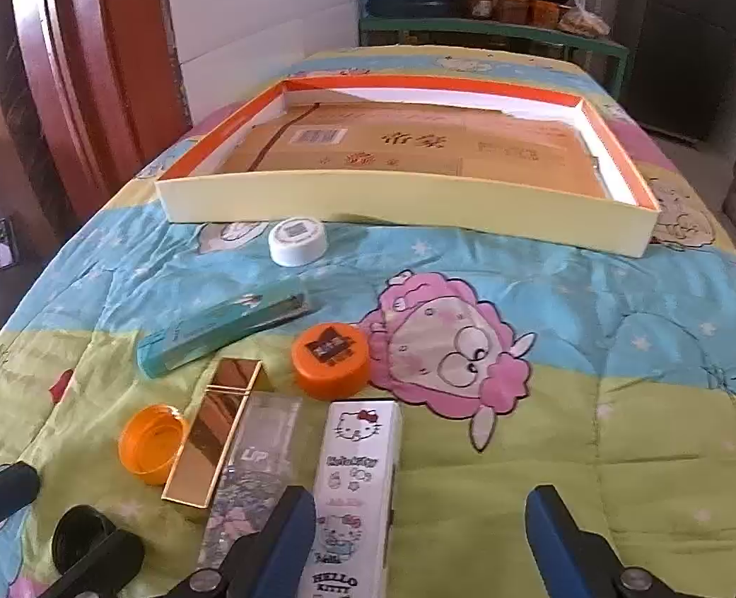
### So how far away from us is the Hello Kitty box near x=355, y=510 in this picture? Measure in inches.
about 4.6 in

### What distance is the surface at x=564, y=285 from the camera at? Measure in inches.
about 7.8 in

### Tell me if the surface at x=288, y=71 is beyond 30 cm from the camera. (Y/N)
Y

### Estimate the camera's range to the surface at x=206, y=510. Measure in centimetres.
about 11.6 cm

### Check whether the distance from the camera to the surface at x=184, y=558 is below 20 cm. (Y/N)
Y

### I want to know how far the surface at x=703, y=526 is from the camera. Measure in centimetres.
about 10.5 cm

